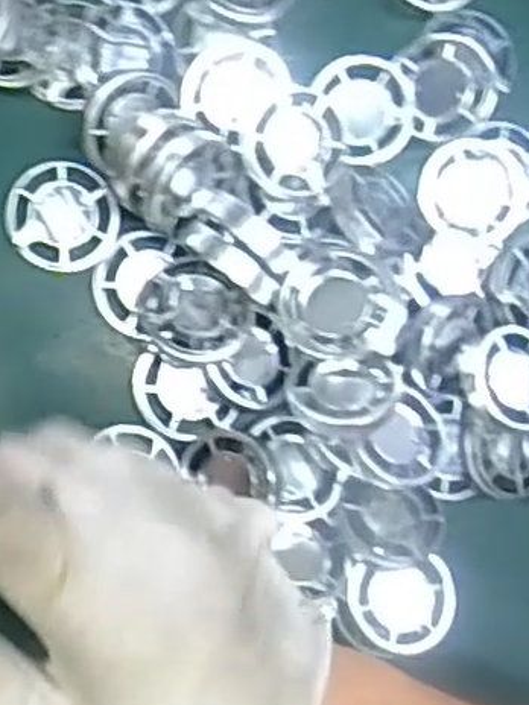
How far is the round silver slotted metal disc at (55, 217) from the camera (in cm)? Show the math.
Edge pixels: (2, 215), (121, 215)
Actual size ≈ 4.3 cm
Apparent size = 121 - 2 = 119 px
Focal length ≈ 1010 px
Depth = focal length × actual size / apparent size = 1010 × 4.3 / 119 = 36.5 cm
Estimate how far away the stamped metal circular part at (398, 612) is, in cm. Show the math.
Edge pixels: (339, 605), (457, 605)
Actual size ≈ 4.3 cm
Apparent size = 457 - 339 = 118 px
Depth = focal length × actual size / apparent size = 1010 × 4.3 / 118 = 36.8 cm
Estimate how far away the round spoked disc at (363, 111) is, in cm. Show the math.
Edge pixels: (340, 57), (391, 160)
Actual size ≈ 4.2 cm
Apparent size = √((391 - 340)² + (160 - 57)²) = 115 px
Depth = focal length × actual size / apparent size = 1010 × 4.2 / 115 = 36.9 cm
